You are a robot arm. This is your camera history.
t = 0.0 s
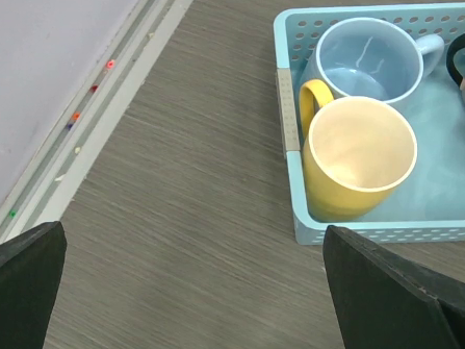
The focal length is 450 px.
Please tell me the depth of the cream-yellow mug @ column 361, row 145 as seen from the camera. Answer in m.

Roughly 0.344m.

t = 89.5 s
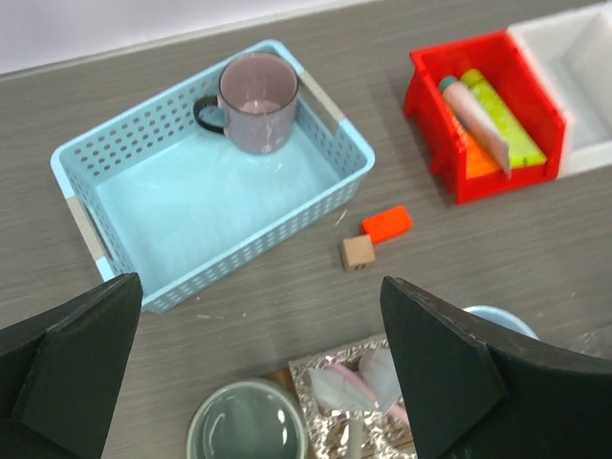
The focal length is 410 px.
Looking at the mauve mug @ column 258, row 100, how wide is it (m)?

Roughly 0.096m.

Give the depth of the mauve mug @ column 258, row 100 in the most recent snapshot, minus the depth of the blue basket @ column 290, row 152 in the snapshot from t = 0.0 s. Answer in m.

0.147m.

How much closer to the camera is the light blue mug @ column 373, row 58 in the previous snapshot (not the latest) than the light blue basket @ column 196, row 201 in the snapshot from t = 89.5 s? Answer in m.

0.088m.

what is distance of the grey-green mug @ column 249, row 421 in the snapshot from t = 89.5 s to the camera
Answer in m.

Roughly 0.378m.

